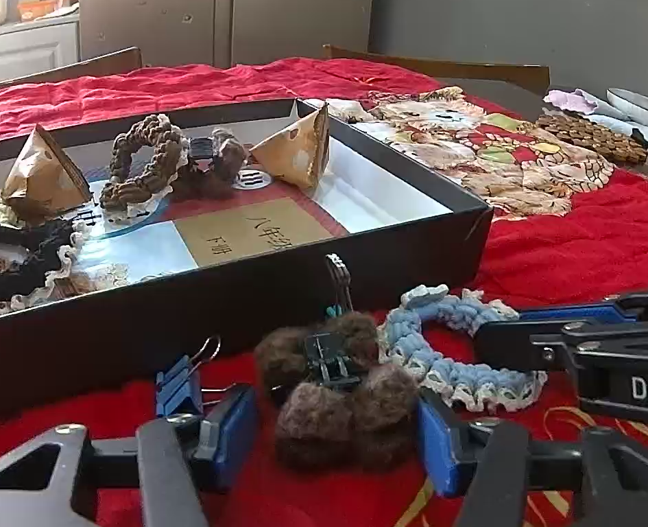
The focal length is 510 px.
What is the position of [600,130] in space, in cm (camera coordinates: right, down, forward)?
(37.6, -18.3, 60.9)

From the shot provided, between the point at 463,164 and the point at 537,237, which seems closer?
the point at 537,237

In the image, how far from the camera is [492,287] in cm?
24.7

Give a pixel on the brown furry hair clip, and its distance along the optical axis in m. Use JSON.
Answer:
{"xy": [341, 393], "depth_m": 0.141}

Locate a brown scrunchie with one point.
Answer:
(142, 167)

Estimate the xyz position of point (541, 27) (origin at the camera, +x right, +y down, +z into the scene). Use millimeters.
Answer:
(506, -558, 1030)

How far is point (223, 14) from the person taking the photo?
1348mm

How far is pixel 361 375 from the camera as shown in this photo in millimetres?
148

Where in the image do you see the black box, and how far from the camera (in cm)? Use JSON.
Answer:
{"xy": [136, 331], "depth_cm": 16.7}

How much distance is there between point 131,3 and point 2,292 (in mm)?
1332

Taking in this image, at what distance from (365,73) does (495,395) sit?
22.75 inches

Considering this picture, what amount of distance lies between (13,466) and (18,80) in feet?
2.66

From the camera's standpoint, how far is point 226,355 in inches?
7.51

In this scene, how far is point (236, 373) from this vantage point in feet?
0.61

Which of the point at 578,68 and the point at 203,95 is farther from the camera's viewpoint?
the point at 578,68

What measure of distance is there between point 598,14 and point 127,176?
40.25 inches

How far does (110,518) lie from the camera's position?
0.12 m

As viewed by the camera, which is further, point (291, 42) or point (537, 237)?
point (291, 42)

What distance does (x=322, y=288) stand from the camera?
0.648 ft

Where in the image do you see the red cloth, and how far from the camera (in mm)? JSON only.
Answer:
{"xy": [616, 249], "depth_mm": 298}

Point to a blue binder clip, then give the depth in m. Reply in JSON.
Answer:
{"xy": [180, 383], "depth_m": 0.172}

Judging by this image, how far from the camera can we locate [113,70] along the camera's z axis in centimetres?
71.8

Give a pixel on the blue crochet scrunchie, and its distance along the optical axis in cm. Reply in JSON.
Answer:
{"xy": [451, 345], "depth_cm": 20.5}
